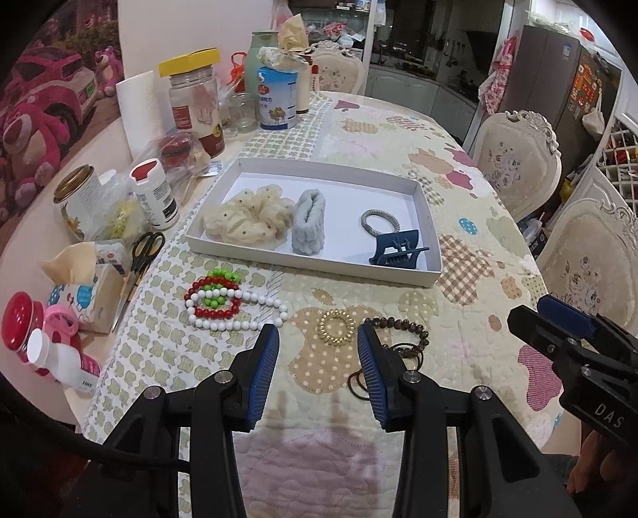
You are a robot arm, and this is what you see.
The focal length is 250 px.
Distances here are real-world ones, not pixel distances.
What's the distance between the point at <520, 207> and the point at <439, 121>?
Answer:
260 cm
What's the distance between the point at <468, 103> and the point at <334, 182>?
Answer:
256 cm
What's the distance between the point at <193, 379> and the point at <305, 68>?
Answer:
64 cm
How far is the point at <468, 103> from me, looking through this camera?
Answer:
177 cm
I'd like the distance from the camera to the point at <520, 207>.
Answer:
66 cm
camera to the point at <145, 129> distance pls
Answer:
33 cm
